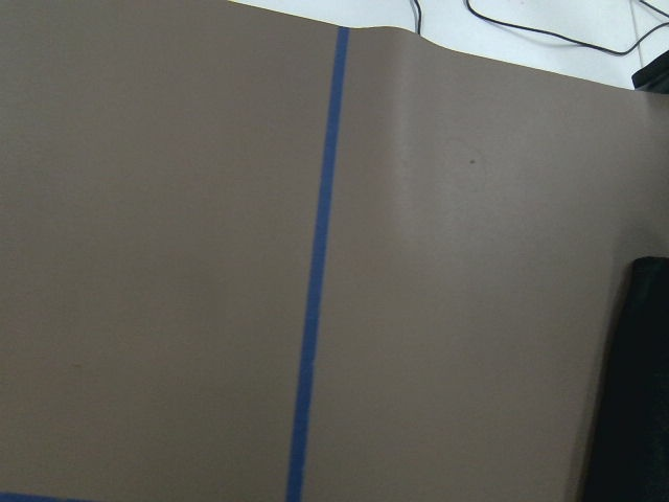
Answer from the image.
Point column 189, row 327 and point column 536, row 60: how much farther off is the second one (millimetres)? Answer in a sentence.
Point column 536, row 60 sits deeper in the scene than point column 189, row 327, by 274 mm.

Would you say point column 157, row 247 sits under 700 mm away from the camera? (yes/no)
yes

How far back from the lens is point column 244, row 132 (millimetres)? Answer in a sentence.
Seen from the camera, point column 244, row 132 lies at a depth of 396 mm.

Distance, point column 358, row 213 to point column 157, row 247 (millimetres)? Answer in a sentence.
The actual distance between point column 358, row 213 and point column 157, row 247 is close to 153 mm.

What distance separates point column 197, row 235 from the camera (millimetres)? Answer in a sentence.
The depth of point column 197, row 235 is 361 mm.

